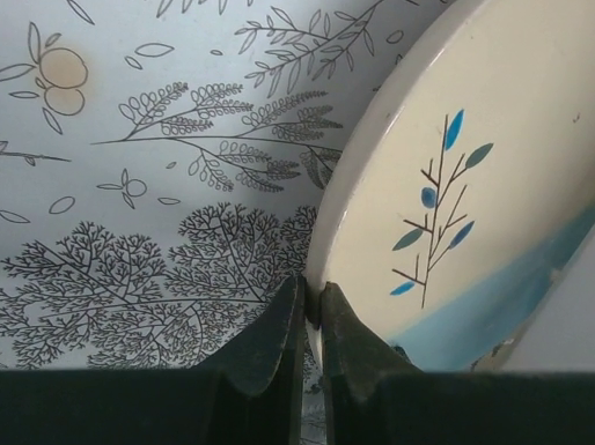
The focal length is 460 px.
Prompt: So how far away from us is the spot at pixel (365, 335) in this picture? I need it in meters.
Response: 0.094 meters

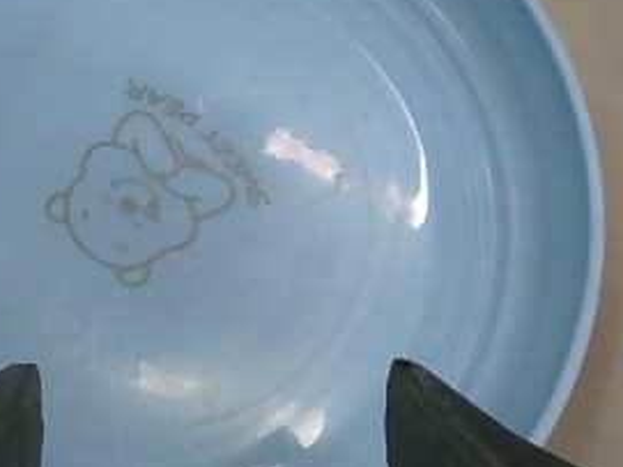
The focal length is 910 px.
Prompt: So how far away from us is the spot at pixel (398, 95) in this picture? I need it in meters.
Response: 0.226 meters

